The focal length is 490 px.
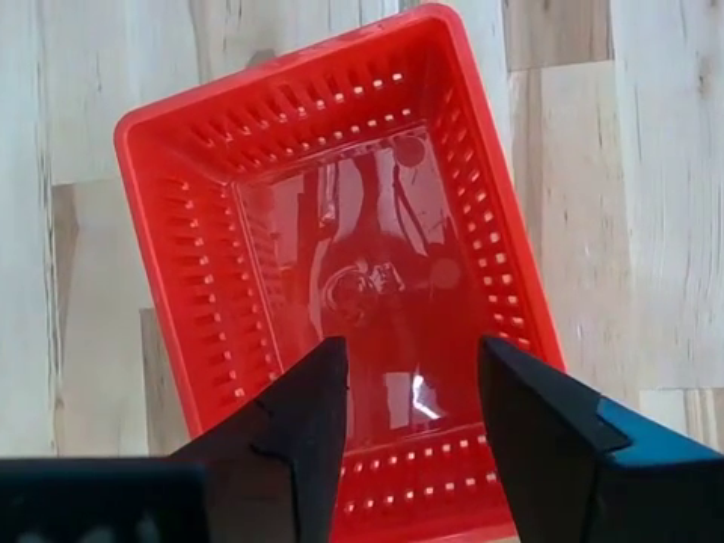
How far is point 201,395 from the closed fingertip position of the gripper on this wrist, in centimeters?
8.9

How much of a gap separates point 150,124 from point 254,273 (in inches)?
3.09

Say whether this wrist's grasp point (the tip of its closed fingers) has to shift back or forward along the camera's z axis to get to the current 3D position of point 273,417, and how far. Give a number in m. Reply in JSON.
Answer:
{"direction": "back", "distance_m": 0.042}

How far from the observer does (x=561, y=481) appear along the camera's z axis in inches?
2.71

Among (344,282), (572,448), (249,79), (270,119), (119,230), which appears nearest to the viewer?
(572,448)

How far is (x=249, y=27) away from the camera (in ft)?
0.762

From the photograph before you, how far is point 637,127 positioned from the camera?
0.669 ft

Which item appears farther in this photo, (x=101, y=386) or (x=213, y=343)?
(x=101, y=386)

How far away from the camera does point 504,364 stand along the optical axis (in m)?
0.089

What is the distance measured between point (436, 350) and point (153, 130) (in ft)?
0.460

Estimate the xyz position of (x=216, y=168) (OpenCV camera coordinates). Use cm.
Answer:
(-6.2, -4.4, 20.9)

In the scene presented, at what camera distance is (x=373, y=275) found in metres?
0.218

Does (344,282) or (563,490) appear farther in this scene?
(344,282)

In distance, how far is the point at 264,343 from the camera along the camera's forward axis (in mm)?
215

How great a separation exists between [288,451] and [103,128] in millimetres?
238

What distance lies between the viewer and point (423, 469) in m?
0.196

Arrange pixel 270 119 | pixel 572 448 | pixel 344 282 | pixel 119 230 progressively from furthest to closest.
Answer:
pixel 119 230
pixel 344 282
pixel 270 119
pixel 572 448

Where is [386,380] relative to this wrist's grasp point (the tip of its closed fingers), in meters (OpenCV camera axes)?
(-0.001, 0.029, 0.108)

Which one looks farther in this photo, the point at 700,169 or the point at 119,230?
the point at 119,230

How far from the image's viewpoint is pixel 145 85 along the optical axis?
24.0 cm

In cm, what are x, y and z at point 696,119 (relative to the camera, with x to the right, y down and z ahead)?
(13.9, -6.3, 20.0)

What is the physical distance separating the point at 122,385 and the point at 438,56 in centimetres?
20.6

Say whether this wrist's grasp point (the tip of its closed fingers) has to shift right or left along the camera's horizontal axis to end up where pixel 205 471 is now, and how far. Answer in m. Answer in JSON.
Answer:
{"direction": "left", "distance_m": 0.023}

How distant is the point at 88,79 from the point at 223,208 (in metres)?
0.108

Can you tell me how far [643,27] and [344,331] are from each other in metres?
0.182

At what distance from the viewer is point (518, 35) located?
212 millimetres

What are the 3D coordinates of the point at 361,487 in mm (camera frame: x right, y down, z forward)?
(0, 87, 195)
